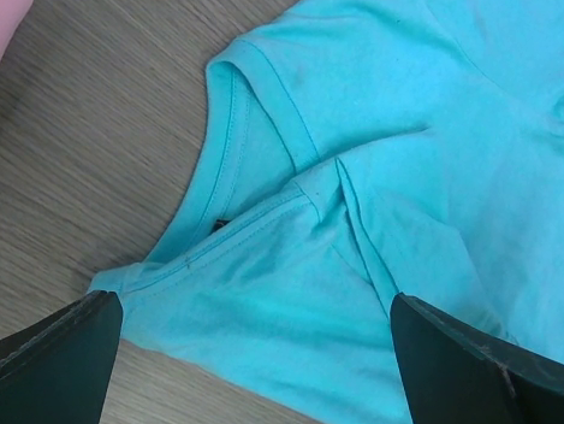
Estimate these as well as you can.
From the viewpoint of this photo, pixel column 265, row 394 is 25.0 cm away.
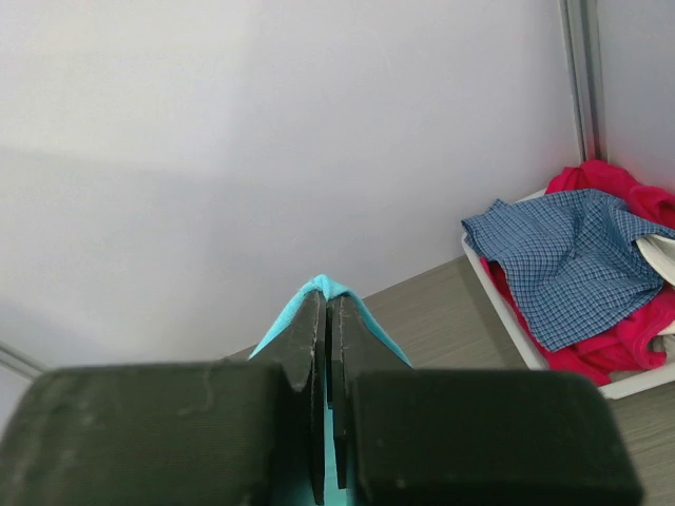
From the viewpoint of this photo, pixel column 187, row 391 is 3.3 cm away.
